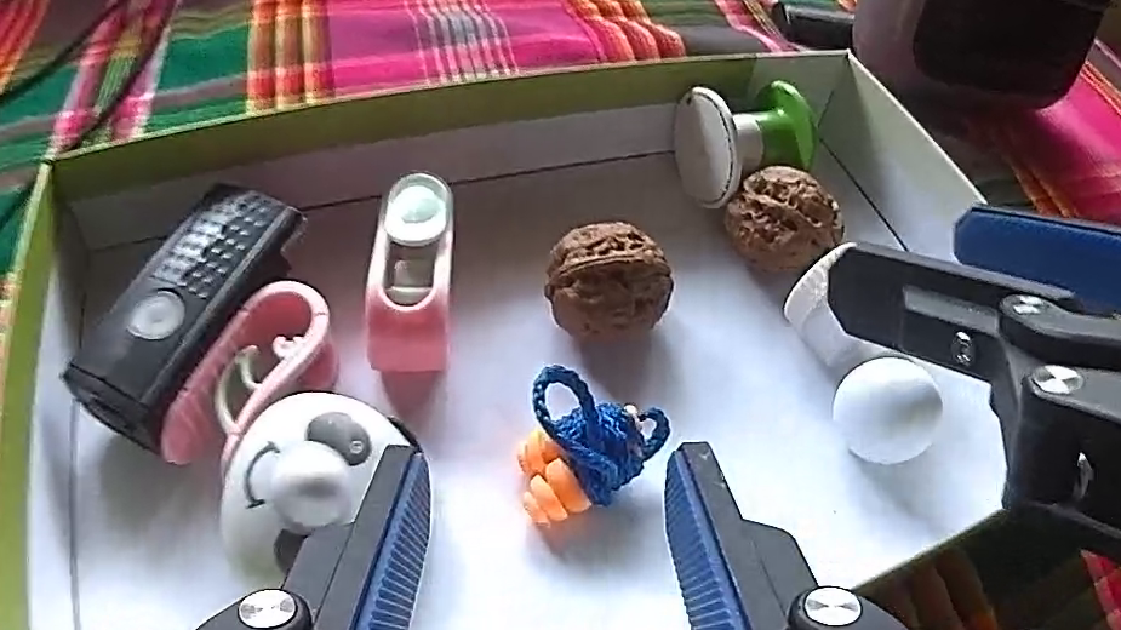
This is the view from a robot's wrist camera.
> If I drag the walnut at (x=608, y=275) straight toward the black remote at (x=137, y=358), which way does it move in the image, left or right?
Left
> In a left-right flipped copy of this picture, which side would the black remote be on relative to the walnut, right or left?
Right
